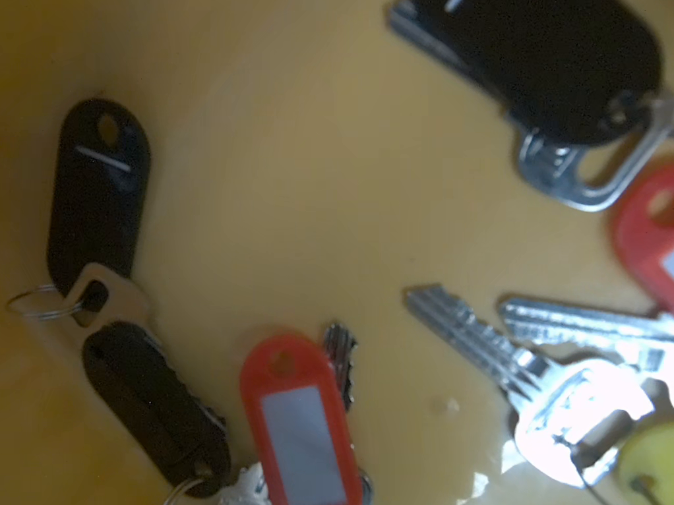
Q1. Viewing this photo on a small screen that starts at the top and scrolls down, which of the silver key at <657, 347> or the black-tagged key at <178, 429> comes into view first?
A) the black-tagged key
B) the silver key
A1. B) the silver key

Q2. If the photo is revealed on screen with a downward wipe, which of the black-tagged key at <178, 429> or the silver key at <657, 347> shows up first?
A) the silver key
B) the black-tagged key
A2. A) the silver key

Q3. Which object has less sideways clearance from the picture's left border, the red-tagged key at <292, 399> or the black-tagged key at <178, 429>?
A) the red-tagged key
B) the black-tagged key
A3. B) the black-tagged key

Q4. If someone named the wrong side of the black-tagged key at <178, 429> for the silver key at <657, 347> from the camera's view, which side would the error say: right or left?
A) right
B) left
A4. B) left

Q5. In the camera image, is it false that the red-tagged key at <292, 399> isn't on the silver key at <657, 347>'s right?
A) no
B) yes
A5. A) no

